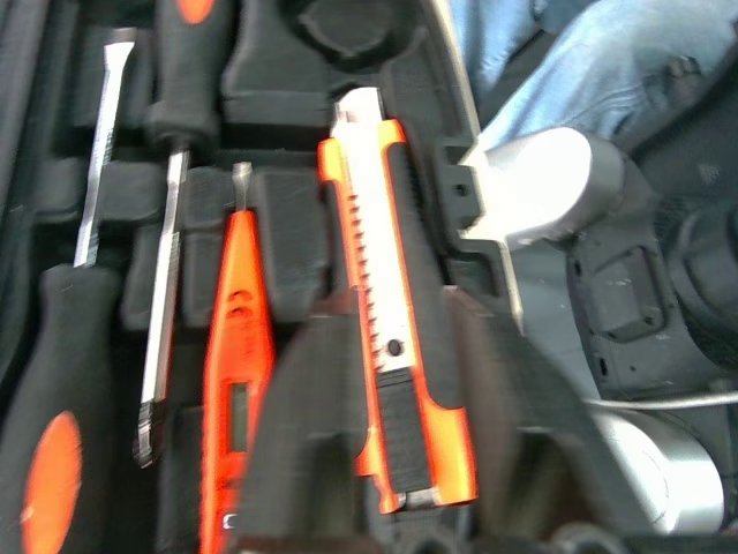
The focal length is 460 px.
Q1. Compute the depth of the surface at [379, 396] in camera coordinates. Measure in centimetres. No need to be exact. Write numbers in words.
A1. Eleven centimetres

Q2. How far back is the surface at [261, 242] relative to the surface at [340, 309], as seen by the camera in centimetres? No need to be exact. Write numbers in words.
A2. Four centimetres

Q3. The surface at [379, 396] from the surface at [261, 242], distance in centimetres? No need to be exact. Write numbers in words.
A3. Six centimetres

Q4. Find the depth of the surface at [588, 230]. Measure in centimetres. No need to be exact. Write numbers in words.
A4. Thirty-five centimetres

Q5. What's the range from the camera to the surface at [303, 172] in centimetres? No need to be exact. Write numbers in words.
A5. Fifteen centimetres

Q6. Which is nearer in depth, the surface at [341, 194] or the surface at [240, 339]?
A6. The surface at [240, 339]

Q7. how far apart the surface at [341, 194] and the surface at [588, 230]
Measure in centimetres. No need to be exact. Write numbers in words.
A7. Twenty-seven centimetres

